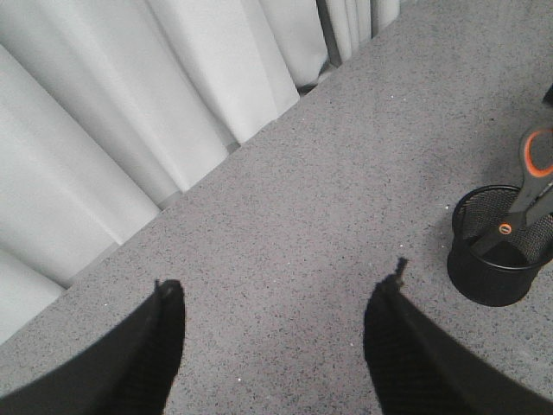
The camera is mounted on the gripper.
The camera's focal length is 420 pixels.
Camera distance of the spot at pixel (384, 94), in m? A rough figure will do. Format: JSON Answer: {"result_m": 0.65}
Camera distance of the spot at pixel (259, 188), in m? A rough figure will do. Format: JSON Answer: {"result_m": 0.59}
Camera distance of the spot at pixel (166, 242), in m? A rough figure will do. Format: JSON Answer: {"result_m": 0.56}
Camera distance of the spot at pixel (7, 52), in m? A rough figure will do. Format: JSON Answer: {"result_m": 0.37}
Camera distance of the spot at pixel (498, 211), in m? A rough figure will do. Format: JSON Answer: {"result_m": 0.42}
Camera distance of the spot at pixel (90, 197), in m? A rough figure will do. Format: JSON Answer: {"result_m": 0.48}
